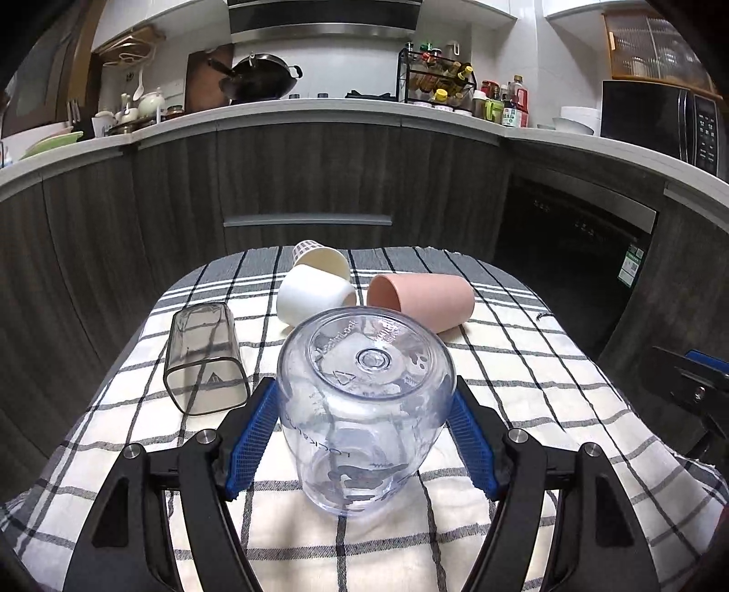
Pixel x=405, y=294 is 6cm above the table.
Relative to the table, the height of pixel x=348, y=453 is 10cm.
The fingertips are 8cm off the table.
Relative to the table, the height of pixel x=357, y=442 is 11cm.
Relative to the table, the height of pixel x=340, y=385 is 12cm.
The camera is 18cm above the table.
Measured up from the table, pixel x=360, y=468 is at 10cm.
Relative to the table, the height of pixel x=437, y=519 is 0cm.
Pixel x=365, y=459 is 10cm above the table.
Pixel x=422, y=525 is 0cm above the table.
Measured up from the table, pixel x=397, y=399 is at 12cm.
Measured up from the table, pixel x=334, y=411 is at 12cm.
